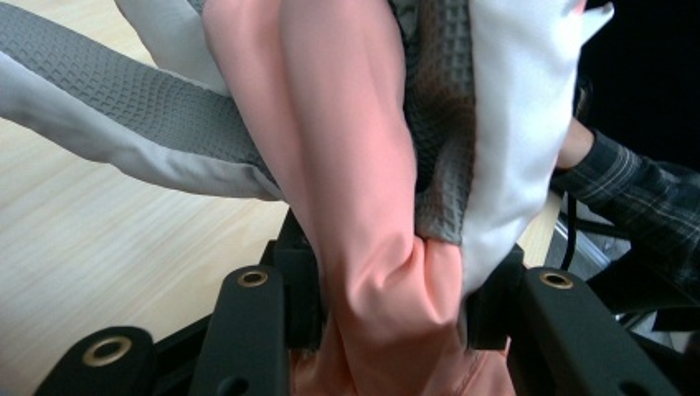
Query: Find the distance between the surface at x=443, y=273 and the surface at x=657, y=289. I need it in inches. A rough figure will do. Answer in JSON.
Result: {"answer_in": 22}
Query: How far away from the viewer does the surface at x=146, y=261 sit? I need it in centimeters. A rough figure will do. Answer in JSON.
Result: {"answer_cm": 23}
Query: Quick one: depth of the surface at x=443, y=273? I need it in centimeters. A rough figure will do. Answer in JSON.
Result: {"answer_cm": 7}
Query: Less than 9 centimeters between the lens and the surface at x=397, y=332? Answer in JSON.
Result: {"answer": true}
